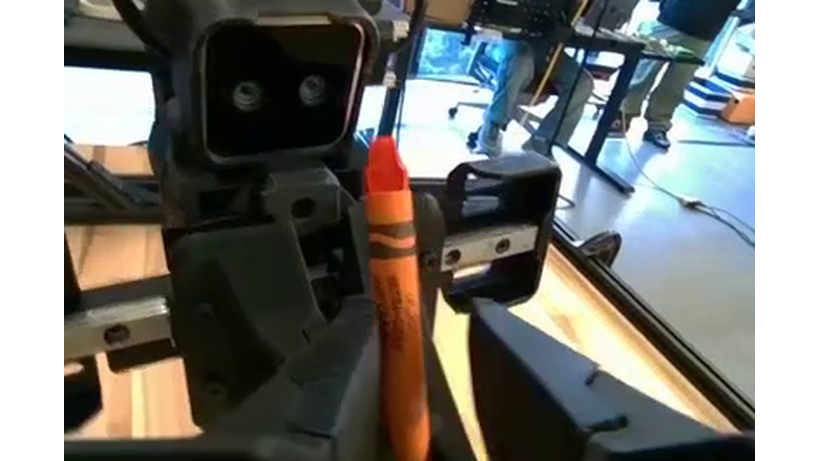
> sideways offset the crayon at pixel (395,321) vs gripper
Left by 0.8cm
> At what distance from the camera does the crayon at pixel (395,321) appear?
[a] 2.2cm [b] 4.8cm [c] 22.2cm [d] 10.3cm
[d] 10.3cm
